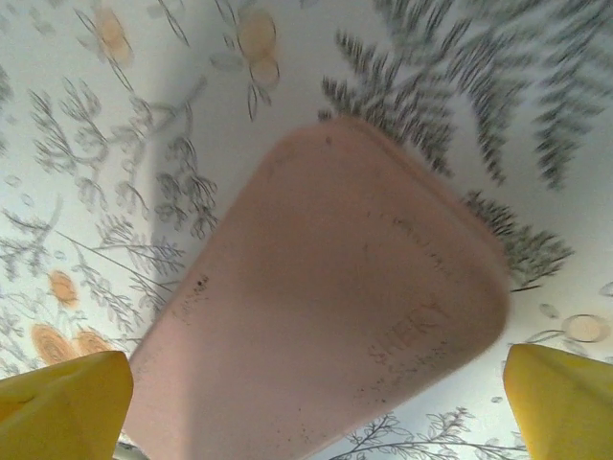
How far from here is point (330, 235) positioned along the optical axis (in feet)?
0.287

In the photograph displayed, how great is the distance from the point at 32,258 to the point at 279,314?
17.0 centimetres

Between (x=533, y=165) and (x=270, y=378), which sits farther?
(x=270, y=378)

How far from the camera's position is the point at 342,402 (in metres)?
0.103

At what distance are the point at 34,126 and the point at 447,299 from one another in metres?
0.179

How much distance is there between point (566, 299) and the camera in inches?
3.87

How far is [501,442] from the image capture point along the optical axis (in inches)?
4.78

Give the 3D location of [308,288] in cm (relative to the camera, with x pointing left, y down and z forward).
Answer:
(0.0, 1.5, 9.4)

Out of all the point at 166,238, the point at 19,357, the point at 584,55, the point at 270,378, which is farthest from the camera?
the point at 19,357

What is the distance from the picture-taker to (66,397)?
7.2 centimetres

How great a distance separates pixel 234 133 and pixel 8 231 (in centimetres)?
16.0

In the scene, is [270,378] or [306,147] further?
[270,378]

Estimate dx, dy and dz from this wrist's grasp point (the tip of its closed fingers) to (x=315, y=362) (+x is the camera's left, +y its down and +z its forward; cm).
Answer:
(0.0, 0.2, 0.8)

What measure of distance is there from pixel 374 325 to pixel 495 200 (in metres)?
0.045

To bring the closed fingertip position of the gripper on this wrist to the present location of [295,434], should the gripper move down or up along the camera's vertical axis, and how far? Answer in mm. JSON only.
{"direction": "down", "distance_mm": 29}

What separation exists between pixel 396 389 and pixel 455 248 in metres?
0.040

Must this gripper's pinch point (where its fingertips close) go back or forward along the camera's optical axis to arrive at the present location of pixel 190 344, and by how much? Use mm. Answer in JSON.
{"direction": "forward", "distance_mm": 27}

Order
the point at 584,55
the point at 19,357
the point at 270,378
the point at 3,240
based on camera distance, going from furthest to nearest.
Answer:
the point at 19,357
the point at 3,240
the point at 270,378
the point at 584,55

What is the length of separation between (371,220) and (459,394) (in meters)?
0.077

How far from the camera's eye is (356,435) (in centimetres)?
14.6

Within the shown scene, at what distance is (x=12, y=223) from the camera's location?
0.193 metres

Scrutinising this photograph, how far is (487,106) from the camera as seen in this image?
0.297 ft

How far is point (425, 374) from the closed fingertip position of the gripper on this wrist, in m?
0.026

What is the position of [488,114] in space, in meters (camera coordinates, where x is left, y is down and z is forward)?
(-0.044, -0.029, 0.091)

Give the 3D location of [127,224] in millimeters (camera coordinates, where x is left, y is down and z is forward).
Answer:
(77, -3, 157)

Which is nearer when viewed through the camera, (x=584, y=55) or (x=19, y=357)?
(x=584, y=55)

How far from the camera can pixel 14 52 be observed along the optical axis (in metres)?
0.149
